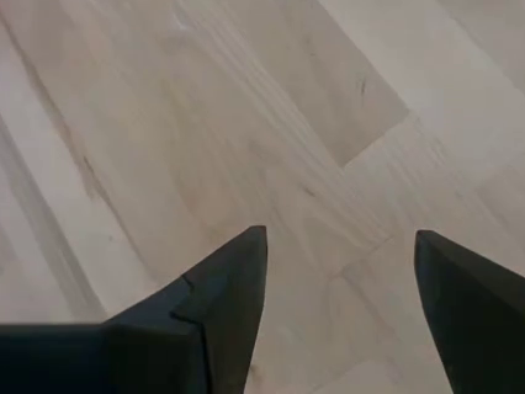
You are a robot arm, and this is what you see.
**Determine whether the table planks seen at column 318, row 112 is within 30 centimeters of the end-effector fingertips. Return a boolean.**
True

